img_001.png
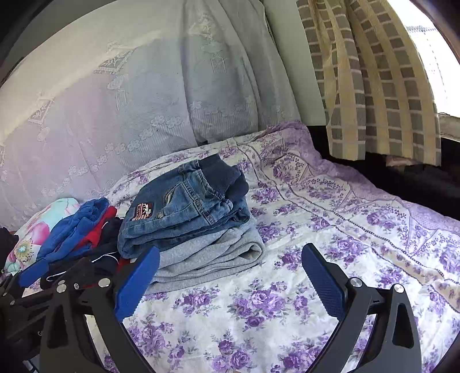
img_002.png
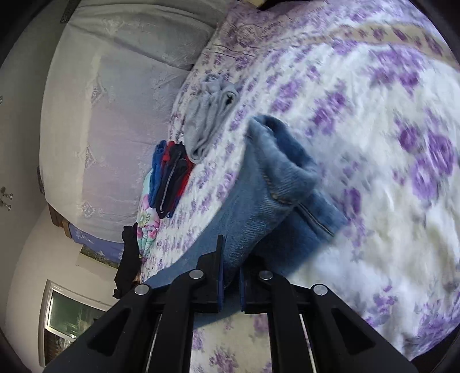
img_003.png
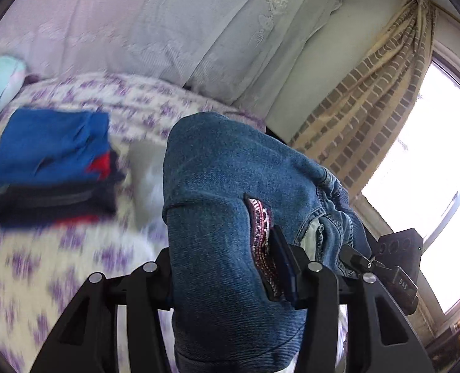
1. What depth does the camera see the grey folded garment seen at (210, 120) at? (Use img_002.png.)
Approximately 16.6 in.
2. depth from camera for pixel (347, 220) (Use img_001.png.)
Approximately 11.4 in.
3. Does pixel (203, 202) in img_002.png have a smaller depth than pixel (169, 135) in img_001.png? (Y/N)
Y.
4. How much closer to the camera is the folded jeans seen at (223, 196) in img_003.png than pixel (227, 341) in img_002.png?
1.9 in.
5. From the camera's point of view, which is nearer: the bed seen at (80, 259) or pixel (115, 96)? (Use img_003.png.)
The bed seen at (80, 259).
